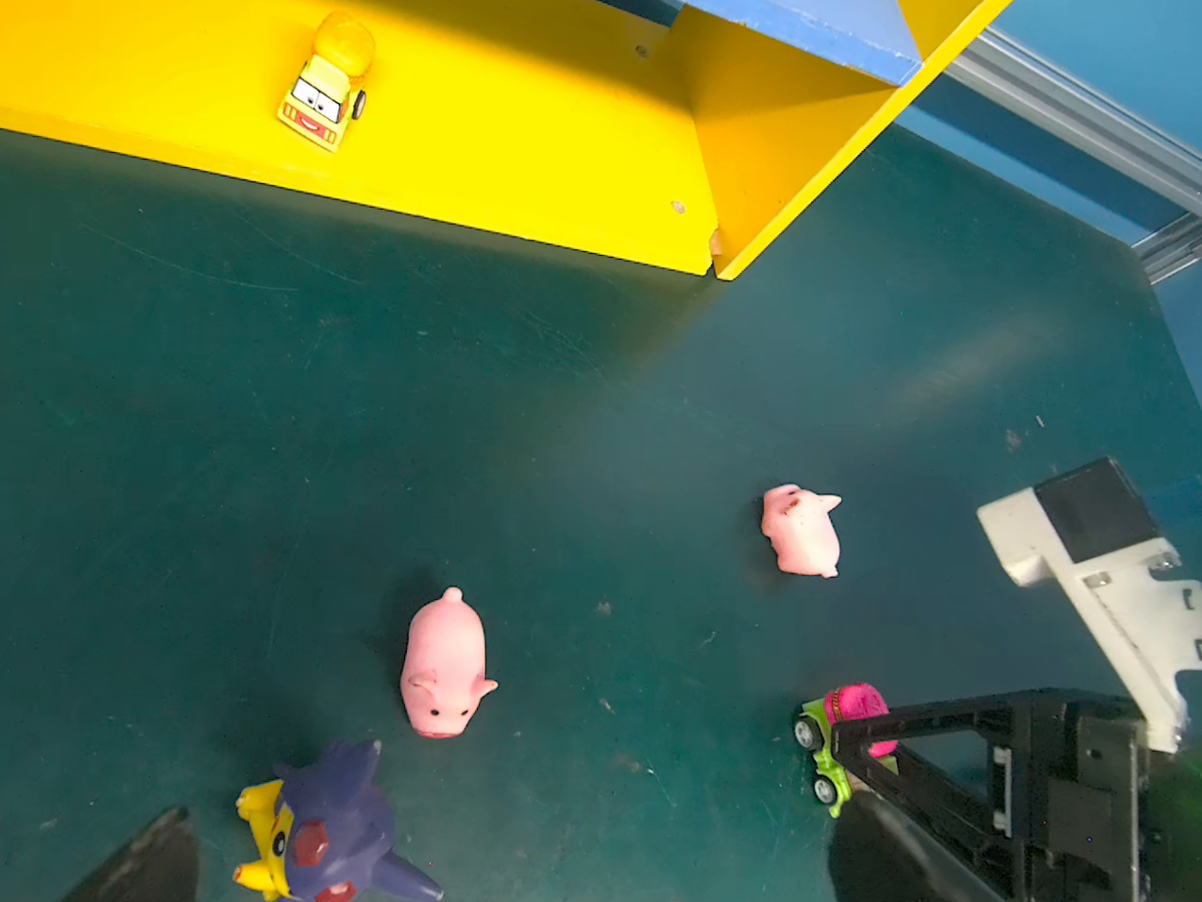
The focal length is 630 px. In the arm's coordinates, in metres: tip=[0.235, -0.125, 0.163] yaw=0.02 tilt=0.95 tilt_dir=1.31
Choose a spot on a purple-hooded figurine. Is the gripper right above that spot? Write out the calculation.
Purple-hooded figurine: at (329, 841)
Where the gripper would land: (374, 810)
Offset right in the picture ~ -0.012 m
Offset up in the picture ~ -0.007 m
Picture right, in the arm's axes = (cos(yaw), sin(yaw)) = (cos(0.02), sin(0.02)) = (1.000, 0.020)
Picture up, in the arm's axes = (-sin(yaw), cos(yaw)) = (-0.020, 1.000)
Move = offset right * picture right + offset up * picture up = -0.012 * (1.000, 0.020) + (-0.007) * (-0.020, 1.000) = (-0.012, -0.007) m
Target = tip + move = (0.235, -0.125) + (-0.012, -0.007) = (0.223, -0.132) m
Distance to move = sqrt((-0.012)**2 + (-0.007)**2) = 0.014 m
Lined up (within 0.02 m)? 0.014 < 0.02, so yes
